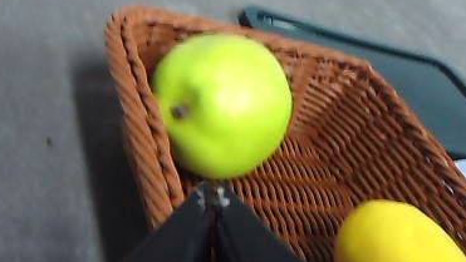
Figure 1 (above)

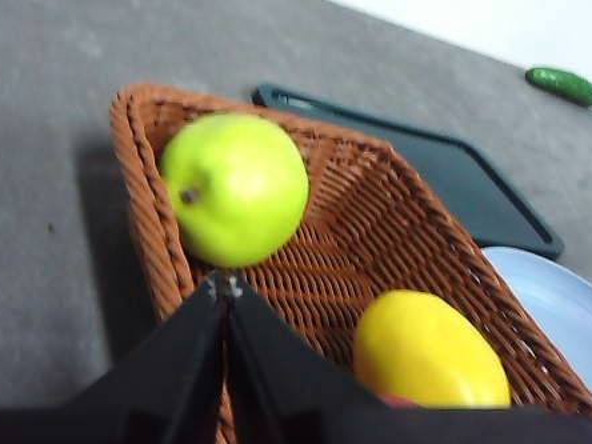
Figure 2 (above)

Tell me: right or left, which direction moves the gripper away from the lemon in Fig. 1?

Left

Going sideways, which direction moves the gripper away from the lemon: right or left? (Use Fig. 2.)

Left

